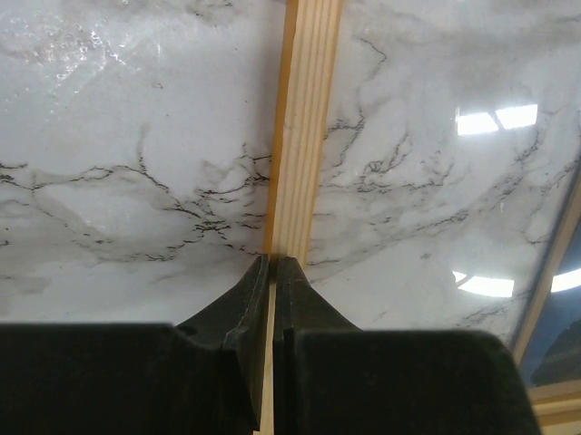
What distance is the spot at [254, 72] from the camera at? about 14 cm
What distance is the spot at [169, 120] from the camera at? about 14 cm
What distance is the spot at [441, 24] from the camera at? about 15 cm
